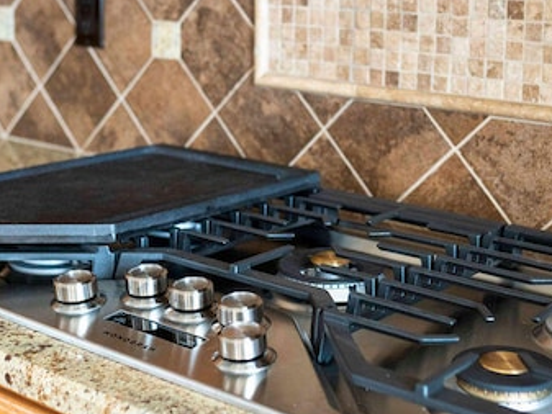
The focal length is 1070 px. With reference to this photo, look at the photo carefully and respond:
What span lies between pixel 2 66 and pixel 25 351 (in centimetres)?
112

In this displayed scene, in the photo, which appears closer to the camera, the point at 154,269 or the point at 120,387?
the point at 120,387

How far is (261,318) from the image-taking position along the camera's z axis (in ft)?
3.26

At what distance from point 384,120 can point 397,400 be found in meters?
0.64

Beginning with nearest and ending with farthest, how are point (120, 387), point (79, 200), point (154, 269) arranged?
point (120, 387) → point (154, 269) → point (79, 200)

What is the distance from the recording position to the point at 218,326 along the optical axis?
1.00m

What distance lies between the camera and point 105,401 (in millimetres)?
890

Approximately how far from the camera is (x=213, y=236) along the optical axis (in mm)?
1223

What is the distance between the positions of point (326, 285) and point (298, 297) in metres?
0.07

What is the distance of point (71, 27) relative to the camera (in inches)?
73.2

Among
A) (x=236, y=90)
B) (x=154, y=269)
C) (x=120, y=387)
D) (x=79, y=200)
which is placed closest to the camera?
(x=120, y=387)

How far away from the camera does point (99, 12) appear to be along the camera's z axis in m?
1.80

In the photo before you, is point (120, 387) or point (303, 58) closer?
point (120, 387)

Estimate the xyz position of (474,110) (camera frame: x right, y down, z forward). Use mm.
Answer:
(252, -123, 1344)

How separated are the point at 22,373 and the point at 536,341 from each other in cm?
48

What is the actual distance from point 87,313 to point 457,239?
0.49 metres

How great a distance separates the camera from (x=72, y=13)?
72.9 inches

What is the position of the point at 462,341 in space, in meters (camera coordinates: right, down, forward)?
(0.18, 0.13, 1.02)

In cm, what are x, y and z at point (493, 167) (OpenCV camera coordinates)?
(28, -5, 134)

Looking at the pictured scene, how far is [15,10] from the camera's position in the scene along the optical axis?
1.95 metres

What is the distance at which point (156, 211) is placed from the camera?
123cm

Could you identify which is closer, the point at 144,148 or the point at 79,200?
the point at 79,200

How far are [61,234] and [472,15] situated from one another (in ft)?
1.88
